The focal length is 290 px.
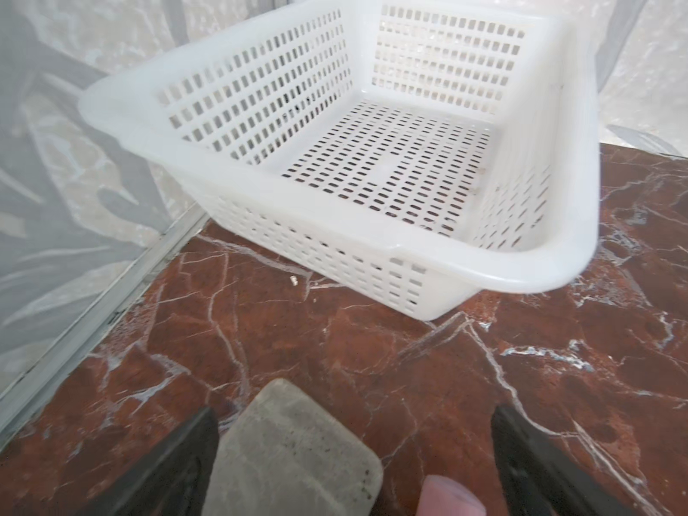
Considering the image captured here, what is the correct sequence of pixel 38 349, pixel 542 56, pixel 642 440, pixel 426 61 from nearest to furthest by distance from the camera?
pixel 642 440, pixel 38 349, pixel 542 56, pixel 426 61

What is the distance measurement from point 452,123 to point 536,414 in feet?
0.990

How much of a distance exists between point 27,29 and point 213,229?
0.515ft

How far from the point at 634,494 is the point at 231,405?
8.36 inches

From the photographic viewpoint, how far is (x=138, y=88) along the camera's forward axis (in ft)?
0.608

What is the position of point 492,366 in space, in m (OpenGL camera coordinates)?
(0.093, -0.063, -0.177)

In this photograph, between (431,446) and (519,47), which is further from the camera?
(519,47)

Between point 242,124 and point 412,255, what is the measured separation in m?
0.223

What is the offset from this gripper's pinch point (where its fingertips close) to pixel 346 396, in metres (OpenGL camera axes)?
(-0.001, -0.025, -0.075)

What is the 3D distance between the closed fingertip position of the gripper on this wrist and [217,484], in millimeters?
67

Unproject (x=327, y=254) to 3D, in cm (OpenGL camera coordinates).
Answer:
(-1.0, 0.2, -17.4)

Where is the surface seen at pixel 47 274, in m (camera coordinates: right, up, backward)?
(-0.226, -0.012, -0.230)

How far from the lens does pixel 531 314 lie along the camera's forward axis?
0.650 feet

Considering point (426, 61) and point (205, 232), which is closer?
point (205, 232)

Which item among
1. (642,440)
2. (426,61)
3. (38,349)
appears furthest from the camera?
(426,61)

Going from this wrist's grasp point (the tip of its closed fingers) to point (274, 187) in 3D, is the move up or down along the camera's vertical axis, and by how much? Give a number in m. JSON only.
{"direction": "up", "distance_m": 0.077}

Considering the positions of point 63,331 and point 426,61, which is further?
point 426,61

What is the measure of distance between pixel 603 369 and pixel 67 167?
39.6cm

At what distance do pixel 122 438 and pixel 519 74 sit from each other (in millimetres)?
445

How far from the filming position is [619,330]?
19.0 cm

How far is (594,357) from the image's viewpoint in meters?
0.179

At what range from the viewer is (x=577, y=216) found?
10.4 centimetres

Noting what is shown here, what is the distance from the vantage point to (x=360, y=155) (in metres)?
0.307

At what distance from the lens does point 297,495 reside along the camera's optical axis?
0.115m

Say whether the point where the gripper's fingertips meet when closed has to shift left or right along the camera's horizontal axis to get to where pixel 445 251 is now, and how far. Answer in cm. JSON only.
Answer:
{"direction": "right", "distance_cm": 3.1}

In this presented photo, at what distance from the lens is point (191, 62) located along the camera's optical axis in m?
0.210

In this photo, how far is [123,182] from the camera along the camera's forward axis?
265mm
